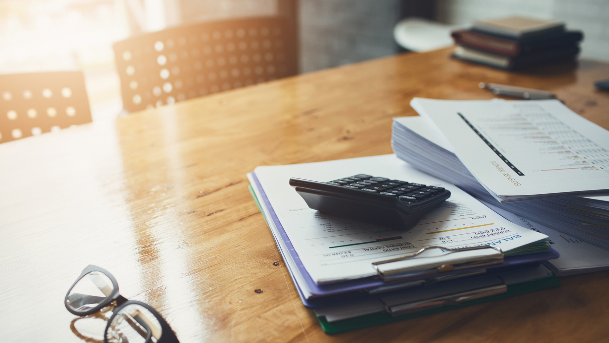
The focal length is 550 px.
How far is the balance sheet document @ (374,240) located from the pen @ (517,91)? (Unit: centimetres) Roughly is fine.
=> 63 centimetres.
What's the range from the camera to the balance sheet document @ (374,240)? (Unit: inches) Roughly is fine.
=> 20 inches.
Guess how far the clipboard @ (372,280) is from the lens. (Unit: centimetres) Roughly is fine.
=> 45 centimetres.
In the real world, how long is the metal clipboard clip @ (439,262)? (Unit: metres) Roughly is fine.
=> 0.11 metres.
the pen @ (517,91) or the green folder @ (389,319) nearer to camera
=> The green folder.
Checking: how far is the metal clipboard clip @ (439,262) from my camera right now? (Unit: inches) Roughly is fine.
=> 18 inches.
